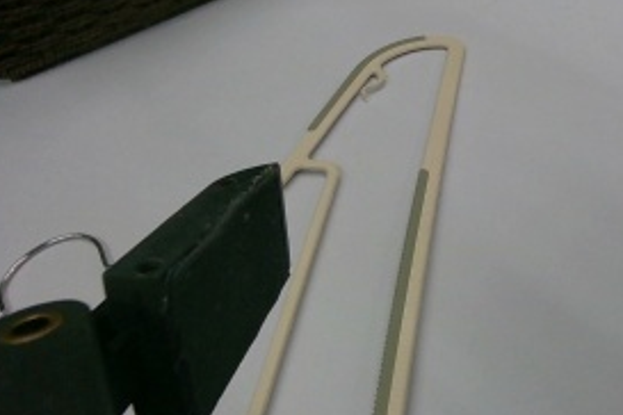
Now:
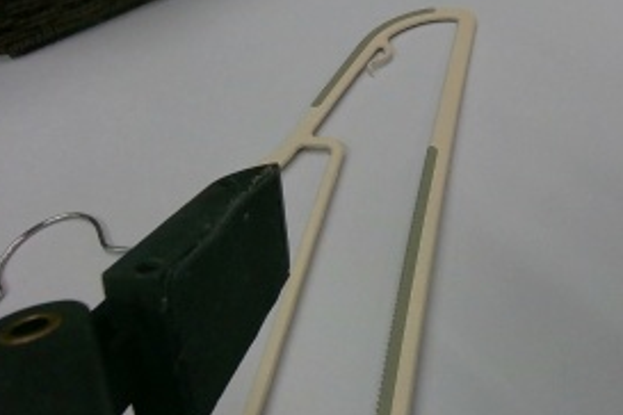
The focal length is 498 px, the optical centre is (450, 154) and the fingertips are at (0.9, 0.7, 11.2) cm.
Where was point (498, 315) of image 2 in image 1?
[491, 325]
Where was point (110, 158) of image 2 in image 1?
[110, 180]
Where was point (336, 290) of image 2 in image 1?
[333, 305]
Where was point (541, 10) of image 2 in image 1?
[528, 38]
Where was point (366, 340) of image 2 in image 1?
[362, 352]
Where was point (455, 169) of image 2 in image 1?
[446, 191]
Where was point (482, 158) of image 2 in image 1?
[472, 180]
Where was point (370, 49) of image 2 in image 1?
[364, 75]
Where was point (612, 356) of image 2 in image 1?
[605, 361]
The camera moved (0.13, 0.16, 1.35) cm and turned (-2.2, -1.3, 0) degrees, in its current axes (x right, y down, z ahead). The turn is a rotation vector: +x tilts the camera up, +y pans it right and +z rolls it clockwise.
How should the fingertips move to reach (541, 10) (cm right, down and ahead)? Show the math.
Match in image 1: (528, 38)
Lens distortion: small
Corrected for the turn = (528, 38) rotated by (2.2, 1.3, 0) degrees = (540, 17)
Disparity in y = 17 - 10 = 7 px, too small to triangulate
Depth by eye: about 35.0 cm
Right of the camera = (x - centre x) * depth / focal length = (541 - 450) * 35.0 / 498 = 6.4 cm
Down from the camera = (y - centre y) * depth / focal length = (10 - 154) * 35.0 / 498 = -10.1 cm
Offset = (right, down, depth) - fingertips = (6.4, -10.1, 35.0) - (0.9, 0.7, 11.2) = (5.5, -10.8, 23.8) cm
Is that point where the fingertips would close? no
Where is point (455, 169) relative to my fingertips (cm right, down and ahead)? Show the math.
Match in image 1: (446, 191)
Lens distortion: small
Corrected for the turn = (446, 191) rotated by (2.2, 1.3, 0) degrees = (457, 172)
Disparity in y = 172 - 169 = 3 px, too small to triangulate
Depth by eye: about 26.0 cm
Right of the camera = (x - centre x) * depth / focal length = (455 - 450) * 26.0 / 498 = 0.3 cm
Down from the camera = (y - centre y) * depth / focal length = (169 - 154) * 26.0 / 498 = 0.8 cm
Offset = (right, down, depth) - fingertips = (0.3, 0.8, 26.0) - (0.9, 0.7, 11.2) = (-0.6, 0.1, 14.8) cm
Is that point where the fingertips would close? no
